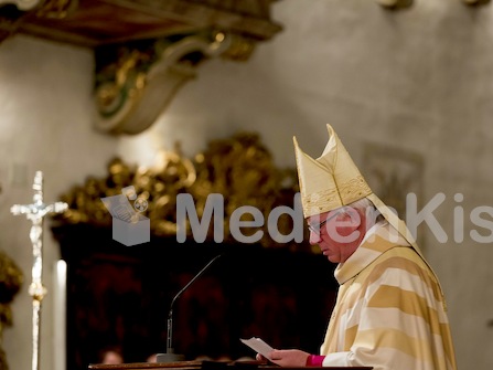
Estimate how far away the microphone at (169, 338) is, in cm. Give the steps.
Edges: (214, 256), (175, 361)
Actual size across the line of sight ≈ 27.2 cm
Size in the image = sqrt((214 - 175)^2 + (361 - 256)^2) = 112 px
Focal length ≈ 2550 px
Distance = focal length * actual size / size in the image = 2550 * 27.2 / 112 = 619.3 cm
